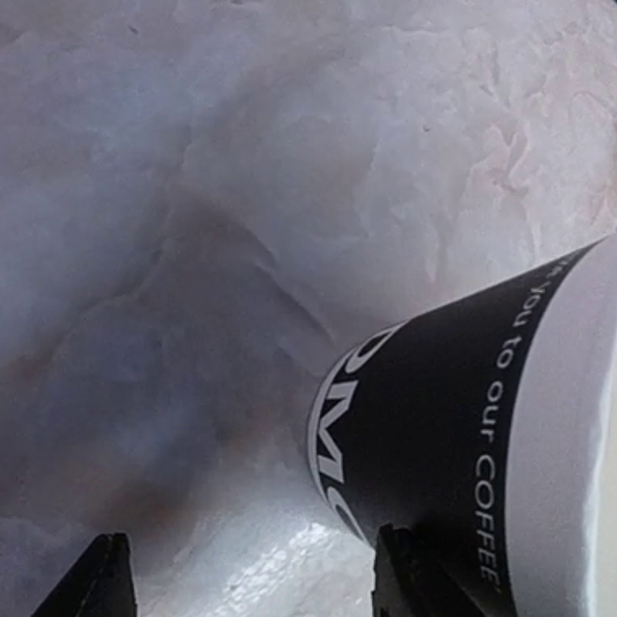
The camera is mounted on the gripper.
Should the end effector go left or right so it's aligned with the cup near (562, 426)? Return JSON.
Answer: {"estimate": "right"}
